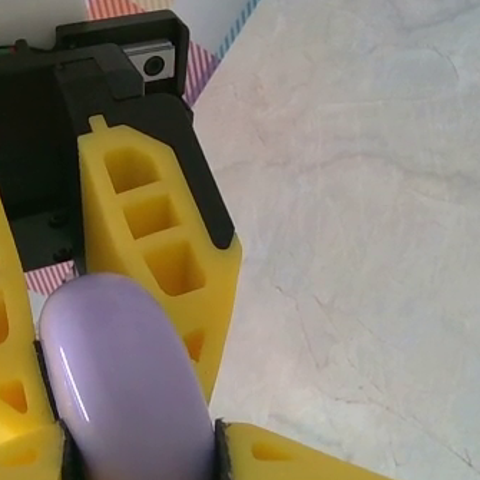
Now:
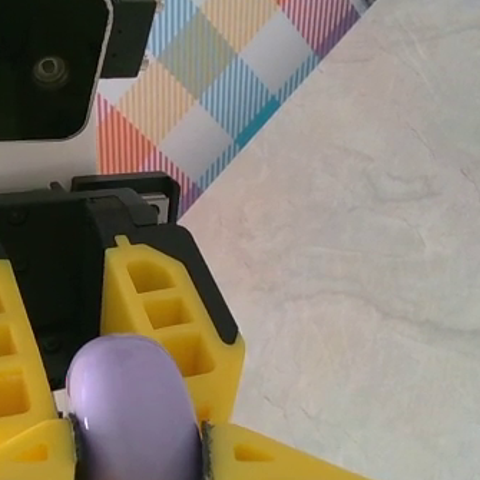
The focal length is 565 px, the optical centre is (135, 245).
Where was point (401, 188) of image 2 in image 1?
[432, 8]
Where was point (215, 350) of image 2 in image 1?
moved
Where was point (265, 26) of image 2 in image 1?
out of view
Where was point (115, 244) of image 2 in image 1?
moved
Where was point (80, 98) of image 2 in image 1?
moved
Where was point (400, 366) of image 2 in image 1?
[423, 234]
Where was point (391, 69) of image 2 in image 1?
out of view
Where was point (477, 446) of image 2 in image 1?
out of view
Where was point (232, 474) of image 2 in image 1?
on the gripper
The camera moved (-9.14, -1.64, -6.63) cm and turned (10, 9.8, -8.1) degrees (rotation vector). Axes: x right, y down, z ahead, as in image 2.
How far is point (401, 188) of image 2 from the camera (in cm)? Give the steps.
In image 1: (432, 8)
Lens distortion: small
Without the rotation = (432, 8) rotated by (-10, -9.8, 8.1) degrees = (327, 161)
Shift in x = 327 − 401 = -74 px
Pixels from centre = 327 − 135 = 192 px
Depth = (focal length × move right − pixels from centre × move ahead) / shift = (565 × (-9.14) − 192 × (-6.63)) / (-74) = (-5164.1 − (-1272.96)) / (-74) = -3891.14 / (-74) = 52.6 cm
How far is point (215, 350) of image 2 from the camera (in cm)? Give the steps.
In image 1: it moved, so can't triangulate
Estimated depth ≈ 12.7 cm
